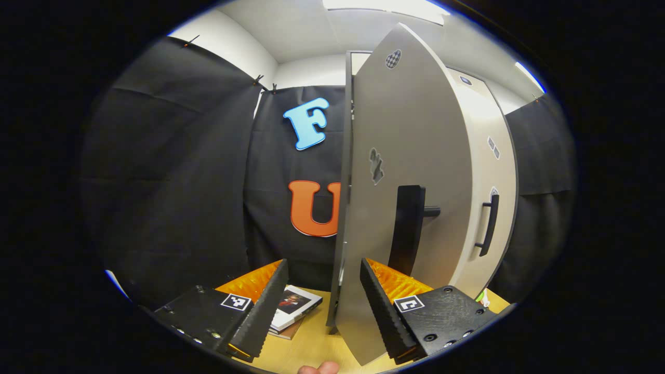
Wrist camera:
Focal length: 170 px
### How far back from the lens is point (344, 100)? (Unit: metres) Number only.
0.856

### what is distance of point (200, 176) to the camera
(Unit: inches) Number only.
20.7

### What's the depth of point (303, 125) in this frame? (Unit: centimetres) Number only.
84.7

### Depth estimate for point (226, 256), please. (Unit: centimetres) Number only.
60.5

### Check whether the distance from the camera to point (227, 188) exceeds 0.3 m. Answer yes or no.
yes

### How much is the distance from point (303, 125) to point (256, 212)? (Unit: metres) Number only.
0.578

